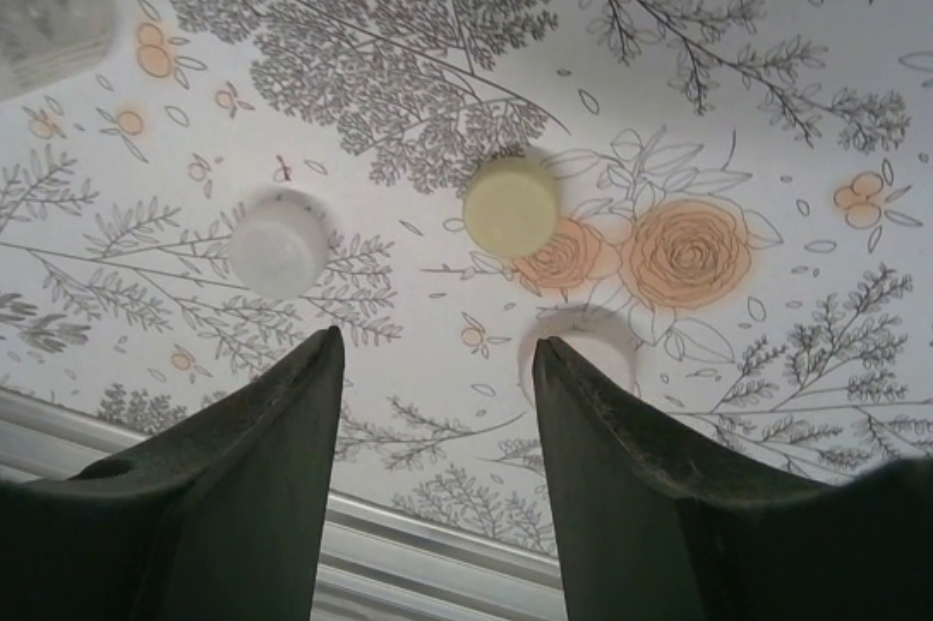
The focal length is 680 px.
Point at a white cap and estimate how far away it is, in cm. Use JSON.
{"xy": [278, 251], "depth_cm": 22.0}
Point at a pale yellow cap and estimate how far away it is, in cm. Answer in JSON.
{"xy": [511, 201], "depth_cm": 20.4}
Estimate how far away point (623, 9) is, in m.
0.18
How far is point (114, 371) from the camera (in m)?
0.28
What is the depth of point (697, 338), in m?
0.23
